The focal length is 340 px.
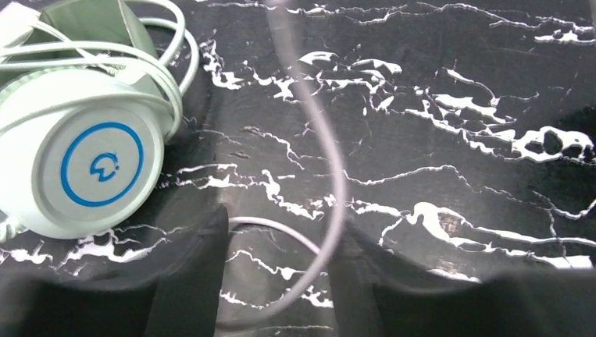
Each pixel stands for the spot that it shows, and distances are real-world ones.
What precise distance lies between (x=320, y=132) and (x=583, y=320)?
0.706 feet

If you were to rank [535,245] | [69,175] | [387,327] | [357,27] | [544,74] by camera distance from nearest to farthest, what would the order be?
[387,327]
[69,175]
[535,245]
[544,74]
[357,27]

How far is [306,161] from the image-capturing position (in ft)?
0.77

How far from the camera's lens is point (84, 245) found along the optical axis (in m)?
0.23

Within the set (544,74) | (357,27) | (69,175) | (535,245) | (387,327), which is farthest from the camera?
(357,27)

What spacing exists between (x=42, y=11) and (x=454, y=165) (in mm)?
340

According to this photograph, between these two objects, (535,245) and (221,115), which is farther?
(221,115)

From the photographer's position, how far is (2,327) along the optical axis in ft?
0.09

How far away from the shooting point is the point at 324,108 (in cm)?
25.1

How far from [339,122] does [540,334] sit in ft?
0.72

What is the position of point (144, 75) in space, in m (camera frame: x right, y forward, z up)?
(-0.095, 0.204, 0.058)

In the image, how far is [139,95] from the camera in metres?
0.19

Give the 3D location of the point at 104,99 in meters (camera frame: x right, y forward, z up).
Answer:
(-0.102, 0.173, 0.037)

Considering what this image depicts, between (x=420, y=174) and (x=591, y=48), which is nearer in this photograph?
(x=420, y=174)

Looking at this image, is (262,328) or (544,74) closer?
(262,328)

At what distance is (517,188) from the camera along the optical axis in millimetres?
209

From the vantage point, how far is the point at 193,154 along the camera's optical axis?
0.812 ft

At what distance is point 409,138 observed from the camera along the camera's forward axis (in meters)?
0.23

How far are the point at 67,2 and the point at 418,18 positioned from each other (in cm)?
29.3

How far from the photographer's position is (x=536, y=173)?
0.21 m

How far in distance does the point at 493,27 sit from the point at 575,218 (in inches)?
6.03

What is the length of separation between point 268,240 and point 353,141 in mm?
89

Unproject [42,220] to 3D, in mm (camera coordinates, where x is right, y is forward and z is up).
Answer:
(-132, 166, -27)
